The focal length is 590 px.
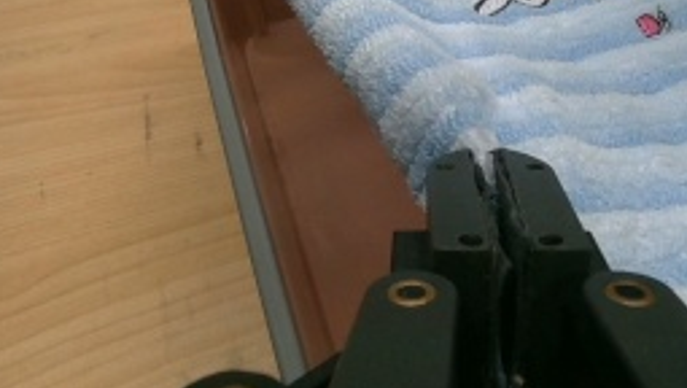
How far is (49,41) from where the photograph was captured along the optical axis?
315 millimetres

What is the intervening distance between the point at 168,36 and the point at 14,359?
0.168 m

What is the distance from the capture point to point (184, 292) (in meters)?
0.223

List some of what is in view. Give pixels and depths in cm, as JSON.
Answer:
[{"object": "towel", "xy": [664, 47], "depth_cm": 16.5}]

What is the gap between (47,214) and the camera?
0.251 meters

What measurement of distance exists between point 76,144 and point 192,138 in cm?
5.0

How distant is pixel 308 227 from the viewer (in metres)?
0.230

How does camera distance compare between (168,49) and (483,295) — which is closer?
(483,295)

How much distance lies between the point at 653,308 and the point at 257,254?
0.081m

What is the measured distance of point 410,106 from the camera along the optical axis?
5.18 inches

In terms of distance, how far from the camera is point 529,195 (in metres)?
0.089

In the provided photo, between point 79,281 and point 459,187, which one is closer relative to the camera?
point 459,187

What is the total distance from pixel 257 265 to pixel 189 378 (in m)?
0.099

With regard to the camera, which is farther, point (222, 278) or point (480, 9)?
point (222, 278)

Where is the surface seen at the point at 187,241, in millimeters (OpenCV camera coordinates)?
(-59, 18, 236)

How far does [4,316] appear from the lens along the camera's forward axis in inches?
8.88

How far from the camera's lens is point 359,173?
9.59 inches

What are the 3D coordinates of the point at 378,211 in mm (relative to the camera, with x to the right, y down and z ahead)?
(14, 7, 232)
